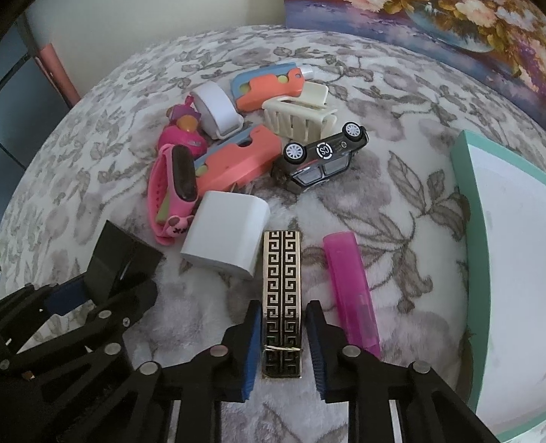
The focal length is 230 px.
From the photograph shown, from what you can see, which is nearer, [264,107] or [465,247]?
[465,247]

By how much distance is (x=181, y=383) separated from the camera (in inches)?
2.25

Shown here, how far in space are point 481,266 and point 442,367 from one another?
0.215ft

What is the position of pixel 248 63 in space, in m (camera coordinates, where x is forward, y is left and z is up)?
(0.268, 0.035, 0.221)

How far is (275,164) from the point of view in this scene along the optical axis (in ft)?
0.452

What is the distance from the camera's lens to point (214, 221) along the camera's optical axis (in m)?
0.125

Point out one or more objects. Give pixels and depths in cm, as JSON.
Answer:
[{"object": "teal-rimmed white tray", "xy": [467, 221], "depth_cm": 12.1}, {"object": "pink tube", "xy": [350, 289], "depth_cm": 11.5}, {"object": "pink watch", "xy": [172, 191], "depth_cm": 12.7}, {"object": "floral blanket", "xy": [391, 214], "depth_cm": 14.0}, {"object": "white charger block", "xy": [228, 240], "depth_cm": 11.8}, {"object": "toy car", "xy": [323, 157], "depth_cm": 13.4}]

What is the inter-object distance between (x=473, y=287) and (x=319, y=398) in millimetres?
115

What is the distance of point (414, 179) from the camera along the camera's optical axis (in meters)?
0.150

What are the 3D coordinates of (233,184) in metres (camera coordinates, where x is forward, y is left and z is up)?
(0.151, 0.026, 0.025)

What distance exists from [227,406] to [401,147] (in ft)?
0.733

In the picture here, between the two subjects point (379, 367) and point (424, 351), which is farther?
point (424, 351)

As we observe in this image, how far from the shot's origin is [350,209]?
0.479ft

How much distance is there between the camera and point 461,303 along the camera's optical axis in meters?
0.106

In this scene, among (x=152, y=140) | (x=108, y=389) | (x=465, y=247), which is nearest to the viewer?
(x=108, y=389)

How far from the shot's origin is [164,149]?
0.144 meters

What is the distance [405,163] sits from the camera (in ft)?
0.519

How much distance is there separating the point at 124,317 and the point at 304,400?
103 mm
